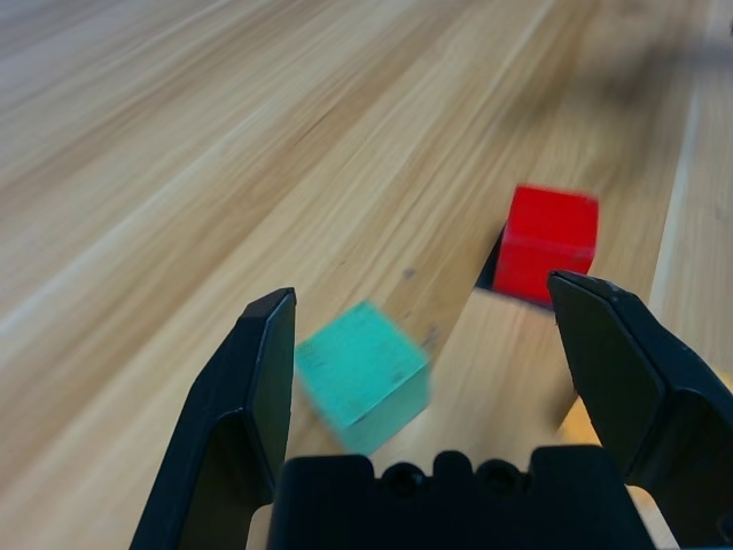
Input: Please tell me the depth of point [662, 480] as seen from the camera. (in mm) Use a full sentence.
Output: Point [662, 480] appears at a camera distance of 80 mm.
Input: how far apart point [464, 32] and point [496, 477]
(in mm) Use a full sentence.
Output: Point [464, 32] and point [496, 477] sit about 449 mm from each other.
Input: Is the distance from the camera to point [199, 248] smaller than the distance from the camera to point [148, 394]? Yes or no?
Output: No
